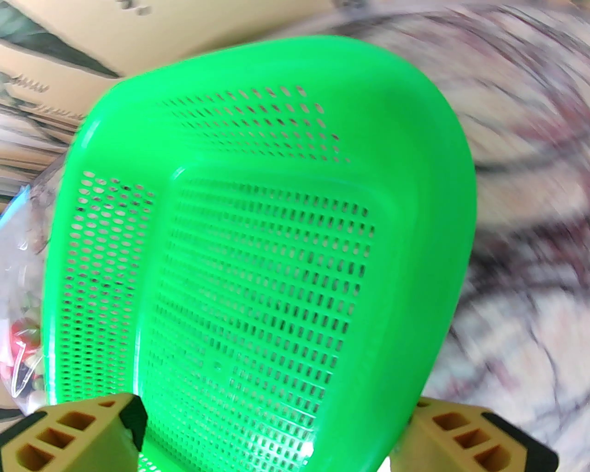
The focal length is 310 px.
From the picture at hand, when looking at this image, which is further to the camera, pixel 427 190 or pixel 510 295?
pixel 510 295

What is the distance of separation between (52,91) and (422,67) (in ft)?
1.361

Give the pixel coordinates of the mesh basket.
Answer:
(415,193)

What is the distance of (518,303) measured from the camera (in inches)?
5.10

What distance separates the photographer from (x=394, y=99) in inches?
3.02

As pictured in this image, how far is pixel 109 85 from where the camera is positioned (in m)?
0.314

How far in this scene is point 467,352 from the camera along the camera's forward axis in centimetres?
14.3

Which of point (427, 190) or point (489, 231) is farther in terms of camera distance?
point (489, 231)

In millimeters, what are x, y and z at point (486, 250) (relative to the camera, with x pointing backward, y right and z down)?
(-144, 128, 7)

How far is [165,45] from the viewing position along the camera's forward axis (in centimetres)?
26.2

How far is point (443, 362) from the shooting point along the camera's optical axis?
150mm

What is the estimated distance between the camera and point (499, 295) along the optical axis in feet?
0.449

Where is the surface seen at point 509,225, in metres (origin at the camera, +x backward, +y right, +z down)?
(-0.137, 0.143, -0.008)

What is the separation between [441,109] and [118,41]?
31.2cm

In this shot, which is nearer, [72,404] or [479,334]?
[72,404]

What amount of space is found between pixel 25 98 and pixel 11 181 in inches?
15.74

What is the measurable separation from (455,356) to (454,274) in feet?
0.393

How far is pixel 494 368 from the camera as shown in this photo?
131mm
